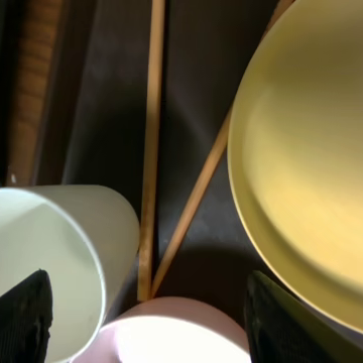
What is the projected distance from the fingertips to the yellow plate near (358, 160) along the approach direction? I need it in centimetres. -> 9.4
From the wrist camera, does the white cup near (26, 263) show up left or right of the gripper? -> left
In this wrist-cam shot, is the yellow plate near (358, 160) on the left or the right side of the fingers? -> right
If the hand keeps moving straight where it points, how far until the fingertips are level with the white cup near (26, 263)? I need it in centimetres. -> 7.8
